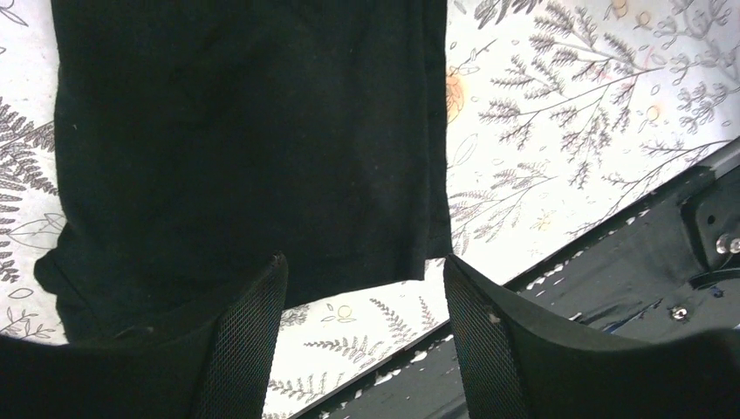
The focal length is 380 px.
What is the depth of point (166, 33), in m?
0.160
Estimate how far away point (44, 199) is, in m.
0.167
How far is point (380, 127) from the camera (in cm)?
18.6
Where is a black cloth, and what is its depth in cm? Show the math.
Location: (250, 113)
Edge pixels: (57, 168), (445, 168)
Span in pixels = 445 − 57 = 388 px
True span ≈ 18.3 cm
Depth = focal length × true span / span in pixels = 380 × 18.3 / 388 = 17.9 cm
